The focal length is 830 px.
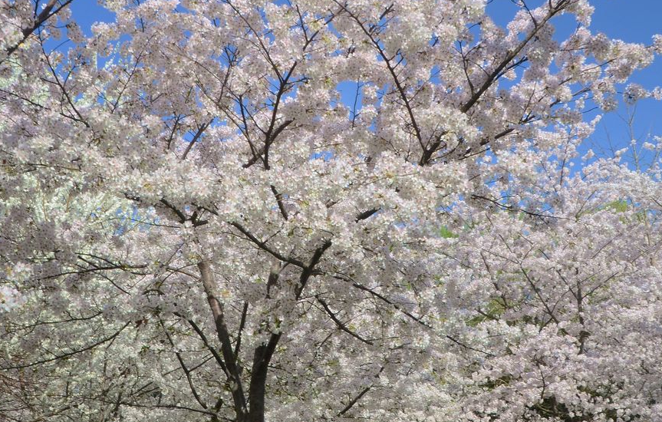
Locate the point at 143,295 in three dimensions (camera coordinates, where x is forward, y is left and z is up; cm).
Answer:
(922, 212, -95)

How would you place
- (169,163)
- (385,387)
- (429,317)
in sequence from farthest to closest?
(385,387) → (429,317) → (169,163)

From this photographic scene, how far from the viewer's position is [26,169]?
743 centimetres

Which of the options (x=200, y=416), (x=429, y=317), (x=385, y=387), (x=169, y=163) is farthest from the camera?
(x=200, y=416)

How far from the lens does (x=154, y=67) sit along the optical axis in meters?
9.52

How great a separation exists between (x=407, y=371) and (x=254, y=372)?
3847 mm

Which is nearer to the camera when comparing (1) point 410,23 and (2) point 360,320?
(1) point 410,23

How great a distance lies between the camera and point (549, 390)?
16.2 m

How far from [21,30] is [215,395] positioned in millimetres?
8969

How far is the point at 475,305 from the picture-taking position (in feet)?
59.7

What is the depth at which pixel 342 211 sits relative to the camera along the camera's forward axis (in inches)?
301

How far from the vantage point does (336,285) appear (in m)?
9.30

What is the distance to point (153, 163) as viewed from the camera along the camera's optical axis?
7843 millimetres

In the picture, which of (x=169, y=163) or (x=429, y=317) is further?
(x=429, y=317)

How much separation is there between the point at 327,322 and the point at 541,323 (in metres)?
8.74

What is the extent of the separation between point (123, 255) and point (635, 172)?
1448 cm

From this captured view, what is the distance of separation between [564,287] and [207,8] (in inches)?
455

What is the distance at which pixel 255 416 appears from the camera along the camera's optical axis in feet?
27.5

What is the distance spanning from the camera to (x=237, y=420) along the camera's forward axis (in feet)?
31.2

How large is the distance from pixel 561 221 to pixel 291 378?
6.70m

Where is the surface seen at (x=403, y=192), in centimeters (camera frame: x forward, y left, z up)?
(778, -68, 17)

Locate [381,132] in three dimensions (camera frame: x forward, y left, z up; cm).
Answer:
(926, -56, 88)
